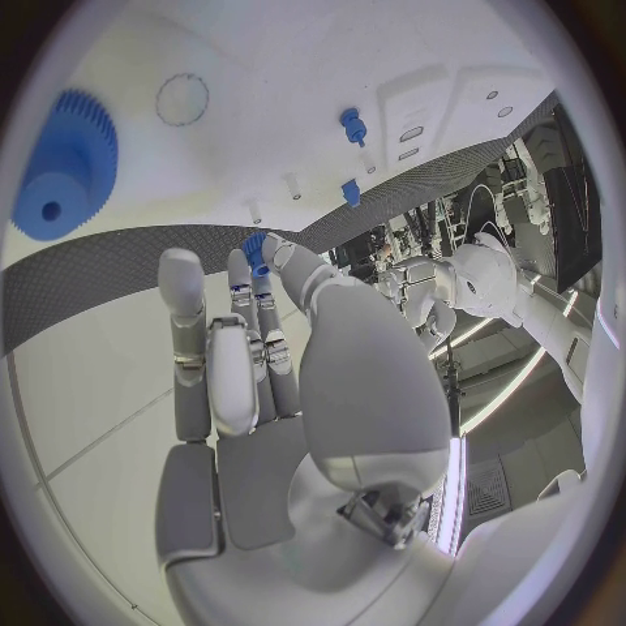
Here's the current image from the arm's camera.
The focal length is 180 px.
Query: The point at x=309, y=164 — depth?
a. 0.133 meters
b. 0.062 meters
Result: a. 0.133 meters
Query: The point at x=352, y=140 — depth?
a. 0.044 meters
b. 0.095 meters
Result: b. 0.095 meters
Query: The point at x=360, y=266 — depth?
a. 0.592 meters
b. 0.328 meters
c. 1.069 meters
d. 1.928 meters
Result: d. 1.928 meters
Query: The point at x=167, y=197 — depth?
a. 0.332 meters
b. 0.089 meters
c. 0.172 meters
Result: b. 0.089 meters
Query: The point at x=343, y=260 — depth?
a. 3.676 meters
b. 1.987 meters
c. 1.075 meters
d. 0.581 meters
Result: b. 1.987 meters
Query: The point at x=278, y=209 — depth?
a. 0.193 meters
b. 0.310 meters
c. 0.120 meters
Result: a. 0.193 meters
